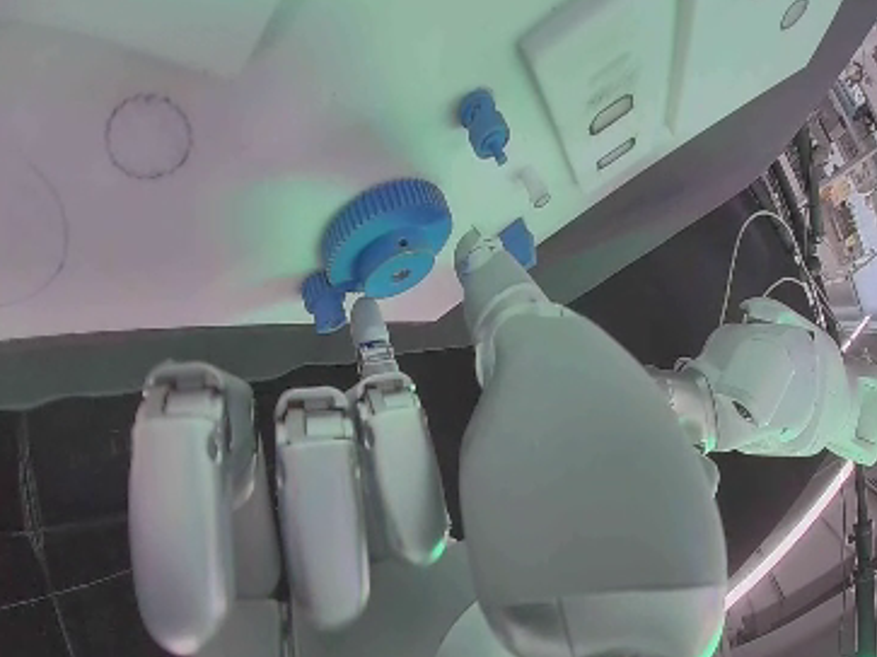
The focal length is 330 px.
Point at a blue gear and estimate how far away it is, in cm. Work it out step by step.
Position in the image: (380, 245)
Endpoints: (327, 270), (448, 210)
Span in the image = √((448 − 327)² + (270 − 210)²) = 135 px
Physical span ≈ 5.6 cm
Depth = focal length × physical span ÷ span in the image = 330 × 5.6 ÷ 135 = 13.7 cm
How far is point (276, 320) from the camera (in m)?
0.168
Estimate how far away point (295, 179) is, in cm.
9.5
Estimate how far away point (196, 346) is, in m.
0.146
